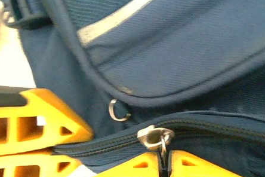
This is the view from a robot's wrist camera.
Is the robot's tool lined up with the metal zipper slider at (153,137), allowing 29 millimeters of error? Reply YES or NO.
YES
